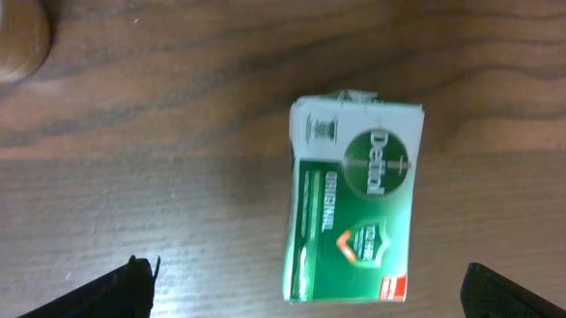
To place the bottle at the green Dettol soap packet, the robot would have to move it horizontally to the right in the image.
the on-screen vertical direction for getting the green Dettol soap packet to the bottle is up
